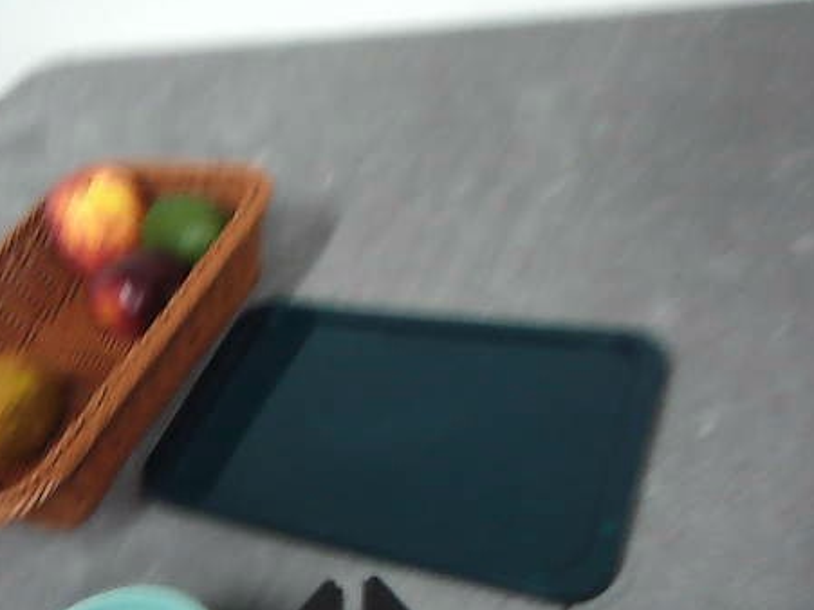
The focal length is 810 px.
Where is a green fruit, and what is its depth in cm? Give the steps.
Position in the image: (183, 224)
Endpoints: (171, 253), (194, 198)
Size in the image = sqrt((194 - 171)^2 + (253 - 198)^2) = 60 px
Actual size ≈ 4.0 cm
Distance = focal length * actual size / size in the image = 810 * 4.0 / 60 = 54.0 cm
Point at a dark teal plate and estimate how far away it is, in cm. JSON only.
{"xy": [471, 450], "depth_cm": 41.9}
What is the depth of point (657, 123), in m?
0.55
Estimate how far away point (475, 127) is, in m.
0.61
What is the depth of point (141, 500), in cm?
46.9
